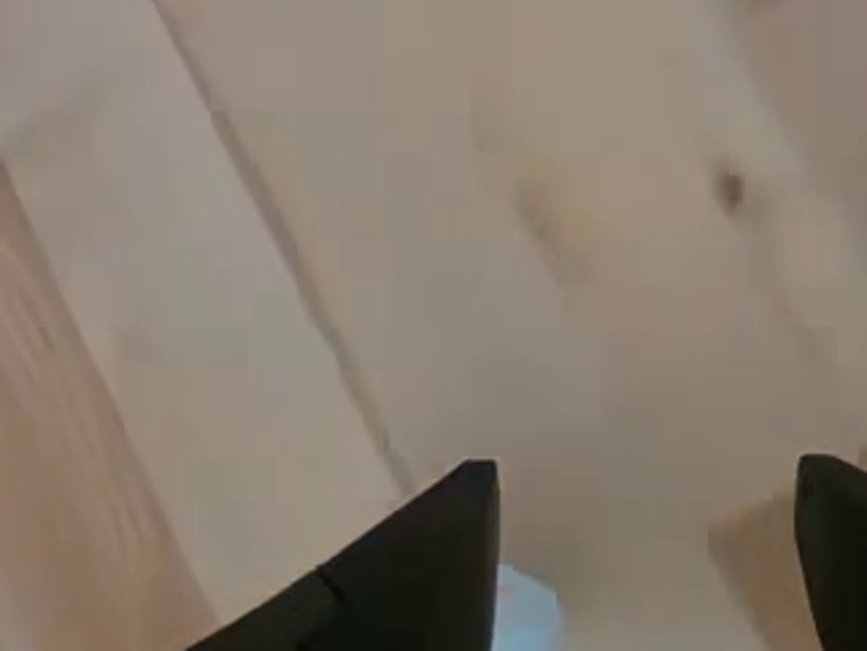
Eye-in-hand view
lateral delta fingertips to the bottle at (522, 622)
left 1.8 centimeters
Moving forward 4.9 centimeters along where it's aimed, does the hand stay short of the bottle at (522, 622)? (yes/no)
no
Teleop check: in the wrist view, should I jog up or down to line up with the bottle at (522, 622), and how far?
down 4.3 centimeters
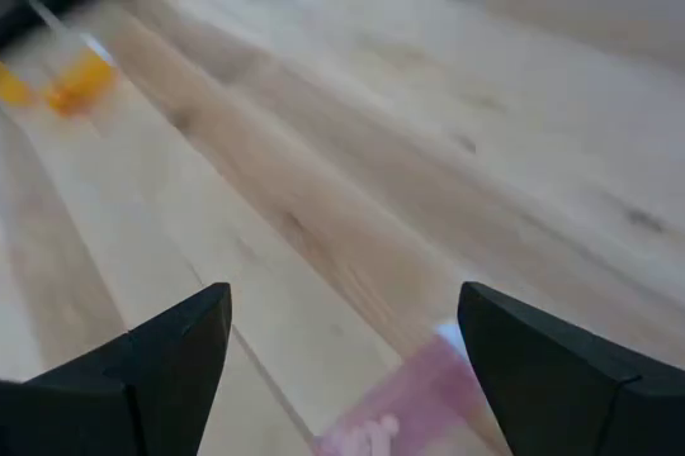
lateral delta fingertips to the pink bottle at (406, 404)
right 2.5 centimeters
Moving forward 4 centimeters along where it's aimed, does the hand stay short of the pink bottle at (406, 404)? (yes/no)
no
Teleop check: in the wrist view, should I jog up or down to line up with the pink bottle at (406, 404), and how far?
down 5.5 centimeters
